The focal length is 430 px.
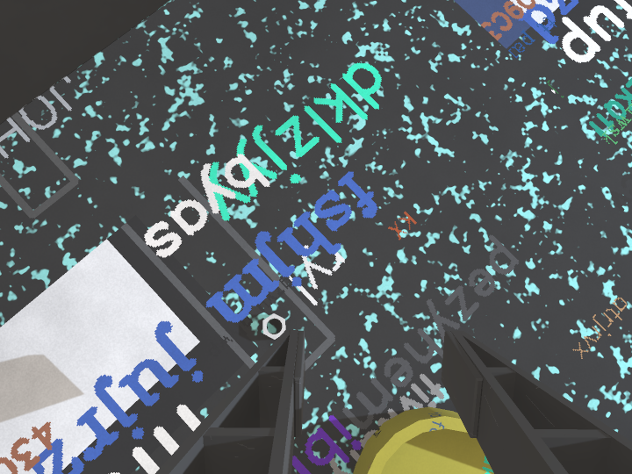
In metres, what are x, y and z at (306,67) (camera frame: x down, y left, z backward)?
(-0.085, 0.005, -0.215)

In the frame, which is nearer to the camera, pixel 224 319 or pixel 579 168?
pixel 224 319

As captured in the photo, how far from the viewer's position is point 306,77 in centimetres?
21.4

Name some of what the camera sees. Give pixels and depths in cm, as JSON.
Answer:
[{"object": "nut", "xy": [268, 319], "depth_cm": 18.5}]

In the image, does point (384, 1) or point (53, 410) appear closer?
point (53, 410)

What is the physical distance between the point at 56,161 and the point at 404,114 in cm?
16.5

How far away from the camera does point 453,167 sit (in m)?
0.210

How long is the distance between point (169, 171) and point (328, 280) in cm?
8.9

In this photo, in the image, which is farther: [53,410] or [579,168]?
[579,168]

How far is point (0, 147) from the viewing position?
195 millimetres

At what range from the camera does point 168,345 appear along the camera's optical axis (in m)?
0.184

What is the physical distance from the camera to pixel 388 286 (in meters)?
0.197

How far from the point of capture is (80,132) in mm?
199

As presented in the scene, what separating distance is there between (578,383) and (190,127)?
0.214 m

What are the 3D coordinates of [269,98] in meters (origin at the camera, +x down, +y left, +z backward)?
(-0.067, 0.022, -0.210)

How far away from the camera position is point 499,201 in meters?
0.209

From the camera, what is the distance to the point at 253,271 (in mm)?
193

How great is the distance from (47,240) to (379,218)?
0.149 metres
